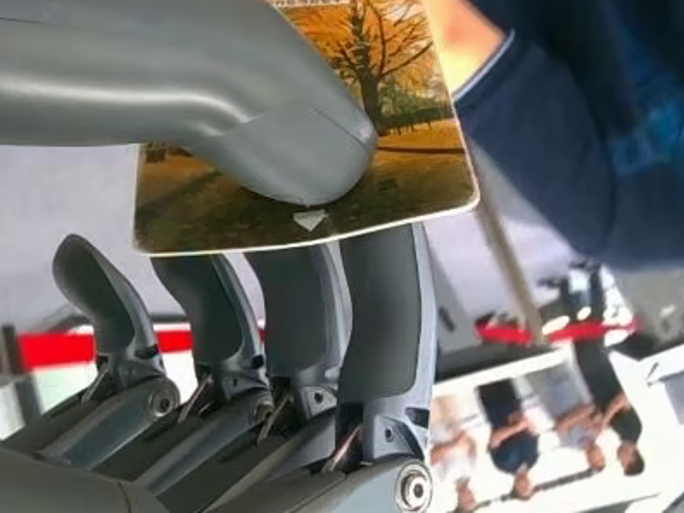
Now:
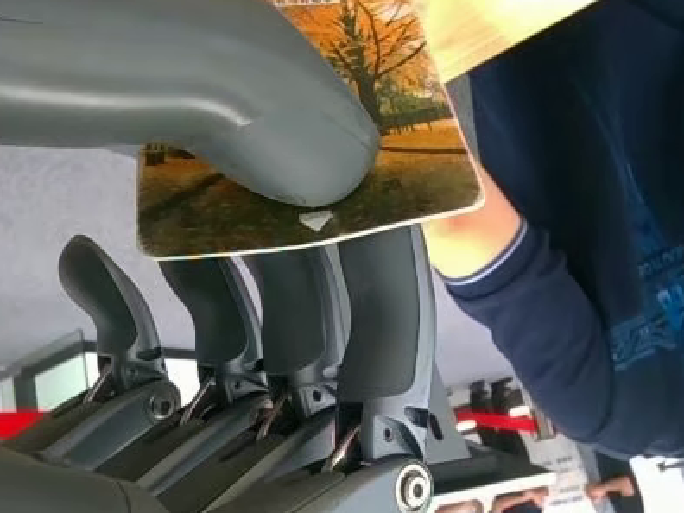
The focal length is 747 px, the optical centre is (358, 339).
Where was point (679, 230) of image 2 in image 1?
[668, 54]
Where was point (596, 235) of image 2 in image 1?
[595, 65]
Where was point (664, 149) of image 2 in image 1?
out of view
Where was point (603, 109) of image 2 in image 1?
out of view
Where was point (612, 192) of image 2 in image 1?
[604, 26]
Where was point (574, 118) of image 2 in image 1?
out of view
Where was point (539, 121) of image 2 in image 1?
out of view
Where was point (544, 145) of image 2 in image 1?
out of view
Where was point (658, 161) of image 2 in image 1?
out of view
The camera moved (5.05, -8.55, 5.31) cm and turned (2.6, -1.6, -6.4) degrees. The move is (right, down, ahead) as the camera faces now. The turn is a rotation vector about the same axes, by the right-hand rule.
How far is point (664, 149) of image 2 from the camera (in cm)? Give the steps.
Same point in image 1: out of view, so can't triangulate
Depth by eye ≈ 51.6 cm
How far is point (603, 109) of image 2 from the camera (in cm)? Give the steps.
Same point in image 1: out of view, so can't triangulate
Depth by eye ≈ 51.8 cm
